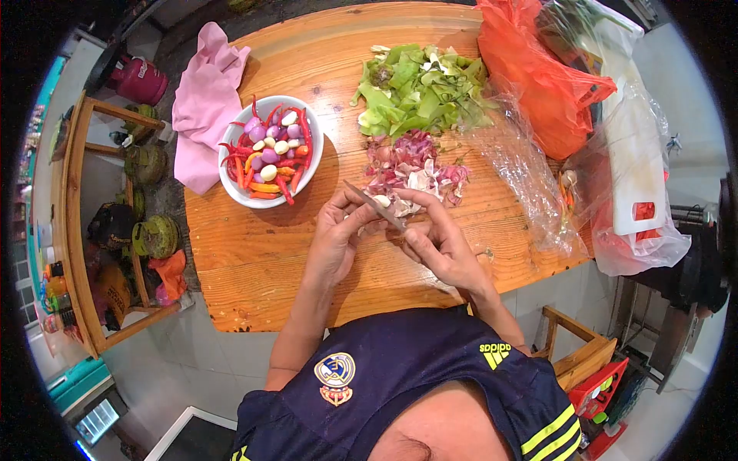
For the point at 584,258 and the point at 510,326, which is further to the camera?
the point at 584,258

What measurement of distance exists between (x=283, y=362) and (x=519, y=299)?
51.65 inches

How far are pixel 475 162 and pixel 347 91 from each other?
22.8 cm

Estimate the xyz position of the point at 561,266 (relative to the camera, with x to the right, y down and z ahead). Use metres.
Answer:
(0.358, 0.066, 0.345)

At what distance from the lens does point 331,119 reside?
1.062 feet

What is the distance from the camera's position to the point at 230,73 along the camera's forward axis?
0.290m

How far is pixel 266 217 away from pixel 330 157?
0.441 feet

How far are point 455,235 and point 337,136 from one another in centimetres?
21.7

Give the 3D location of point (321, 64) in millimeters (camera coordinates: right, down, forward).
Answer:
(-89, -281, 318)

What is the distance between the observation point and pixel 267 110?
0.889ft

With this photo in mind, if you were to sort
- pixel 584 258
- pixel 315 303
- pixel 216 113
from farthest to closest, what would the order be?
pixel 584 258, pixel 216 113, pixel 315 303

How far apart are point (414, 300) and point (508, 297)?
1042mm

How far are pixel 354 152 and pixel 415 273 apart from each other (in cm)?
20.0

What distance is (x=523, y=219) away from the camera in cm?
34.1

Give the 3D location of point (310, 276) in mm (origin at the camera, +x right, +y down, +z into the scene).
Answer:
(-74, 52, 264)

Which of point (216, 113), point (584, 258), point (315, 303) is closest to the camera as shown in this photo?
point (315, 303)

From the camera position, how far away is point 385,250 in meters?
0.344

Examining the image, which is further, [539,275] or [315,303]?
[539,275]

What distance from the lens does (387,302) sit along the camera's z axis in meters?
0.348

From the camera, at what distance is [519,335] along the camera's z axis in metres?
0.303

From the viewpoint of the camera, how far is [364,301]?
0.347 m

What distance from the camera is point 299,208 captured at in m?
0.336
